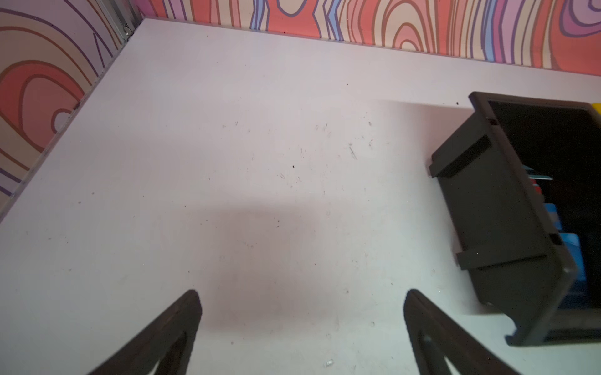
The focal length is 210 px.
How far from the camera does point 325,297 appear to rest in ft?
0.564

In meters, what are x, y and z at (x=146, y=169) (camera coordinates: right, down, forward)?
(-0.155, -0.015, 0.209)

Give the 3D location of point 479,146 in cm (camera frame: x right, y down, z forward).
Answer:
(15.5, -3.2, 18.3)

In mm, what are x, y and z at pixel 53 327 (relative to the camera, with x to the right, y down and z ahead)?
(-174, 93, 147)

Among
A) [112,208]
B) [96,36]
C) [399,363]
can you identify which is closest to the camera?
[399,363]

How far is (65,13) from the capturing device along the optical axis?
0.896ft

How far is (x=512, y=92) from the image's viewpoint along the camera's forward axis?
0.330 meters

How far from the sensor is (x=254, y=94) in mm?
272

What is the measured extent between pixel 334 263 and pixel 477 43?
0.462m

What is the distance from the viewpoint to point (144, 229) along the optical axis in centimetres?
18.2

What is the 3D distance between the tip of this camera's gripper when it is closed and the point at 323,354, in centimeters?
9.1

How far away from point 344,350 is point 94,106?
34.4 centimetres

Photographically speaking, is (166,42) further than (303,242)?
Yes

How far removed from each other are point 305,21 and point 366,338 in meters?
0.421

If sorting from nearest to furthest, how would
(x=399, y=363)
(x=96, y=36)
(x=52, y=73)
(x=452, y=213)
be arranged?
(x=399, y=363) < (x=452, y=213) < (x=52, y=73) < (x=96, y=36)

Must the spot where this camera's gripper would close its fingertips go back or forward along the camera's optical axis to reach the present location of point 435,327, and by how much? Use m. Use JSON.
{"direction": "back", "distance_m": 0.020}

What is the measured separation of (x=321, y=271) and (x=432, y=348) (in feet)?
0.350

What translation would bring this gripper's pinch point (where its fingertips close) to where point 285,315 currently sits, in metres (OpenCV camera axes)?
(-0.012, 0.044, 0.070)

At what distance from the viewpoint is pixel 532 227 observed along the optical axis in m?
0.138

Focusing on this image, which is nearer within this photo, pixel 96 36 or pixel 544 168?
pixel 544 168

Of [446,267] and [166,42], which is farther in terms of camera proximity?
[166,42]

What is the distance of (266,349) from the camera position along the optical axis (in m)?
0.153

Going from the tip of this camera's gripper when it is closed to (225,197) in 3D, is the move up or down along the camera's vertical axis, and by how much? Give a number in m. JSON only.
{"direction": "up", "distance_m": 0.040}

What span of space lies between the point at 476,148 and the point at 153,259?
0.950 feet

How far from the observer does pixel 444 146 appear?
22.7cm

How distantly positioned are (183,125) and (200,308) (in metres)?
0.203

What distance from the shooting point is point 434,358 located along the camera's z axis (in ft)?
0.262
